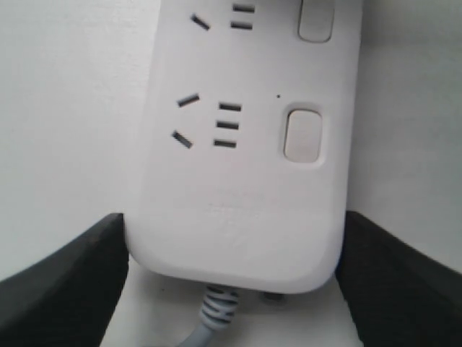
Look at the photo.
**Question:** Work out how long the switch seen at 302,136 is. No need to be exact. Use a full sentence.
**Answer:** The overall length of the switch seen at 302,136 works out to 16 mm.

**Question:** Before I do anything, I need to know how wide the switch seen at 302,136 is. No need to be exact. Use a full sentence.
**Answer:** In reality, the switch seen at 302,136 is 11 mm wide.

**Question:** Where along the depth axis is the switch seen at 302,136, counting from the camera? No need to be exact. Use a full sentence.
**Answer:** The switch seen at 302,136 lies at roughly 110 mm from the camera.

